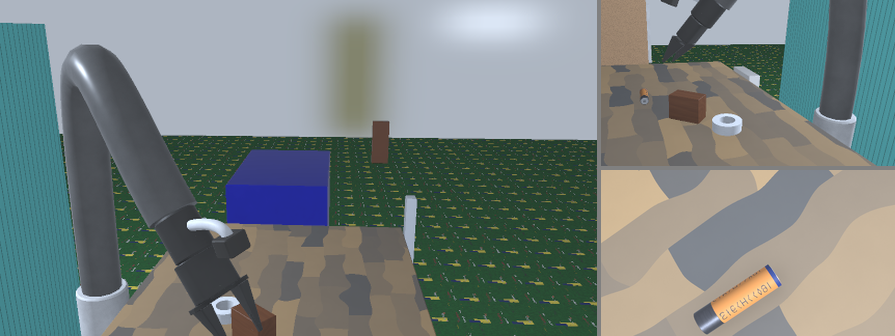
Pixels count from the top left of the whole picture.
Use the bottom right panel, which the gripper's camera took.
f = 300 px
Between the spot at (x=623, y=242) and the battery seen at (x=736, y=299), the object deeper in the scene is the spot at (x=623, y=242).
The depth of the spot at (x=706, y=307) is 22 cm.
The spot at (x=670, y=288) appears at a camera distance of 24 cm.
The depth at the spot at (x=721, y=318) is 21 cm.
Along the camera's viewing axis, the spot at (x=786, y=268) is 23 cm out.
Measured from the camera, the spot at (x=889, y=223) is 22 cm away.
The spot at (x=810, y=287) lies at roughly 22 cm from the camera.
